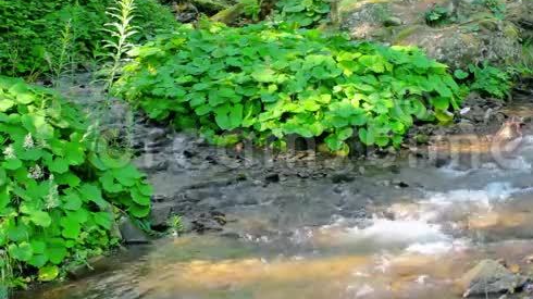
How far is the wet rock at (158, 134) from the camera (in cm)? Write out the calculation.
Edges: (147, 136), (166, 131)
Actual span ≈ 22.6 cm
Span in the image = √((166 - 147)² + (136 - 131)²) = 20 px
Focal length ≈ 730 px
Depth = focal length · actual span / span in the image = 730 · 22.6 / 20 = 824.9 cm
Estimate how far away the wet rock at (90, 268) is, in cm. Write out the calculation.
Edges: (68, 274), (105, 262)
Actual span ≈ 27.6 cm
Span in the image = √((105 - 68)² + (274 - 262)²) = 39 px
Depth = focal length · actual span / span in the image = 730 · 27.6 / 39 = 516.6 cm
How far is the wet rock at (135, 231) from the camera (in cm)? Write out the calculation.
Edges: (119, 220), (146, 243)
Actual span ≈ 28.2 cm
Span in the image = √((146 - 119)² + (243 - 220)²) = 35 px
Depth = focal length · actual span / span in the image = 730 · 28.2 / 35 = 588.2 cm
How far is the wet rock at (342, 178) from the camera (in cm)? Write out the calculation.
Edges: (330, 179), (354, 176)
Actual span ≈ 24.6 cm
Span in the image = √((354 - 330)² + (179 - 176)²) = 24 px
Depth = focal length · actual span / span in the image = 730 · 24.6 / 24 = 748.2 cm
